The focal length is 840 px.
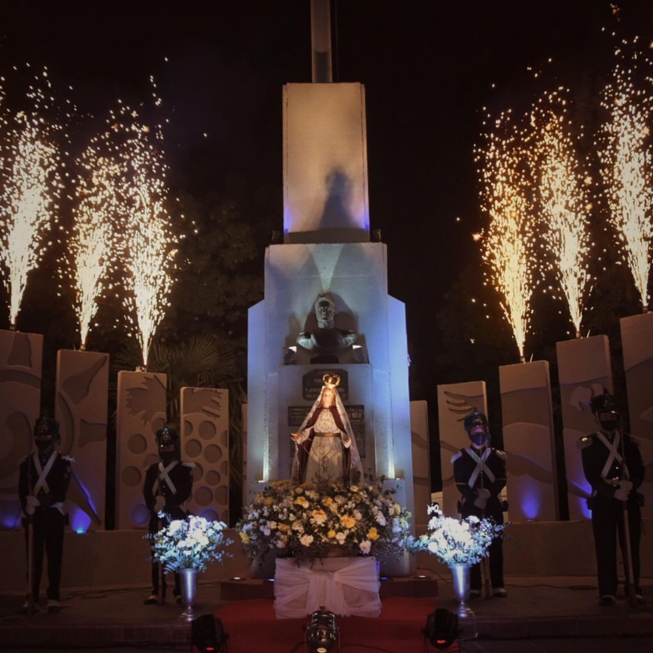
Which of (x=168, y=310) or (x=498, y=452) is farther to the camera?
(x=168, y=310)

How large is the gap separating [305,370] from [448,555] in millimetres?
3417

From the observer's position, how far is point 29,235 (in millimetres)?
18093

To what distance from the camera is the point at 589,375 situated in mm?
13745

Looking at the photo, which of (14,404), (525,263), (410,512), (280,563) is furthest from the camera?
(525,263)

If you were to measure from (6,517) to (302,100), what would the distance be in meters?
8.05

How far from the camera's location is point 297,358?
12.0 meters

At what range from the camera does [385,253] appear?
1254 centimetres

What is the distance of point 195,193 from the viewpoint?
26.5 m

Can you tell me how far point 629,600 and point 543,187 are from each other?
40.1 feet

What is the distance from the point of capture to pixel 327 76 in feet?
47.4

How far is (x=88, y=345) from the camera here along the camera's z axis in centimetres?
2319

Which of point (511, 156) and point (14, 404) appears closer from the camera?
point (14, 404)

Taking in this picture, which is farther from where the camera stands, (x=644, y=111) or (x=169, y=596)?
(x=644, y=111)

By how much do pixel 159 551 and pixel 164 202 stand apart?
1660 cm

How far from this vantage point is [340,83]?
13833 mm

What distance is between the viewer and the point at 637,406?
1287cm

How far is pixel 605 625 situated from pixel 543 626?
0.65 metres

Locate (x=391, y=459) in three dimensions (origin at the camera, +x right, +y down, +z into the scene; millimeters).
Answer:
(904, 1848, 11605)

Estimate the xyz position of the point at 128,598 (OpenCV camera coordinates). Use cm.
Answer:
(-275, 377, 1159)

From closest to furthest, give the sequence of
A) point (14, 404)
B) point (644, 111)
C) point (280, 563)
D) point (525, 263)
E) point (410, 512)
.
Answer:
point (280, 563)
point (410, 512)
point (14, 404)
point (644, 111)
point (525, 263)

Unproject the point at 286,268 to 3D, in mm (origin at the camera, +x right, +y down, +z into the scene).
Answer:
(-600, -864, 12467)

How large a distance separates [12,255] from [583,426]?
505 inches
